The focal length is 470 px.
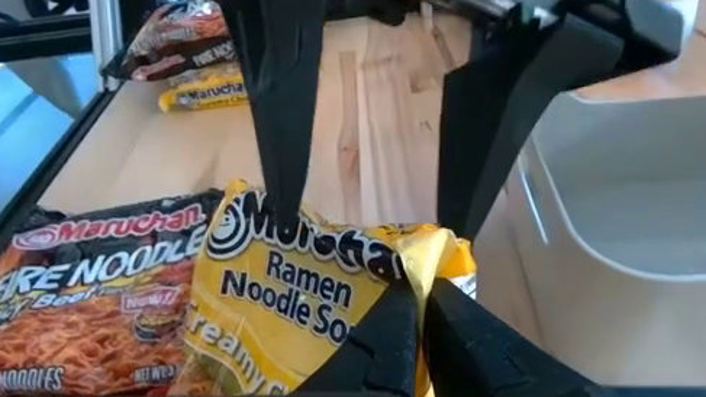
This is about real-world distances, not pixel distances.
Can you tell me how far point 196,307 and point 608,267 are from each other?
0.139 meters

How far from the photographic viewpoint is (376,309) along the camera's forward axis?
85 millimetres

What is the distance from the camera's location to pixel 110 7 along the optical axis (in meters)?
0.474

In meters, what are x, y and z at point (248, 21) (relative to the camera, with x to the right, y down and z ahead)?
(-0.028, -0.048, 0.130)

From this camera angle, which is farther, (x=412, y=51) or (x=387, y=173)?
(x=412, y=51)

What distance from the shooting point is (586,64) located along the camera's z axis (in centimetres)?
13.7

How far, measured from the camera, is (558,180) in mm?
269

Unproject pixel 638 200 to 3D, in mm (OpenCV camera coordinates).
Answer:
(163, 1, 257)

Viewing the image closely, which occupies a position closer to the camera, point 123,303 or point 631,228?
point 123,303

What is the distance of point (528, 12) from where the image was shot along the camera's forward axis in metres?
0.145

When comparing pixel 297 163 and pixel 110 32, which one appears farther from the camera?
pixel 110 32

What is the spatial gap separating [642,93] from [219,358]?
344 mm

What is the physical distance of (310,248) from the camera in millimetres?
145

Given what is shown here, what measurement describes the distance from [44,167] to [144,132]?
0.249 feet

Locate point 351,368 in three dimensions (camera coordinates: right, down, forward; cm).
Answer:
(0.0, 2.3, 6.3)

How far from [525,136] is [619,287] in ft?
0.172

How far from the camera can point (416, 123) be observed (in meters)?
0.349

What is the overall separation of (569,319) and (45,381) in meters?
0.205

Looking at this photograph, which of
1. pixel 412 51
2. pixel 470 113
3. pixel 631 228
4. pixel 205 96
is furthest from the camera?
pixel 412 51

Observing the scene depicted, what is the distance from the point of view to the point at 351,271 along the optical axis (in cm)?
13.3

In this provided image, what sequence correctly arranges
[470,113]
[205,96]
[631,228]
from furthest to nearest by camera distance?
1. [205,96]
2. [631,228]
3. [470,113]

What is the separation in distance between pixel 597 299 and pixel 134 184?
1.005 feet

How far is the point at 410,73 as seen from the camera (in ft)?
1.352
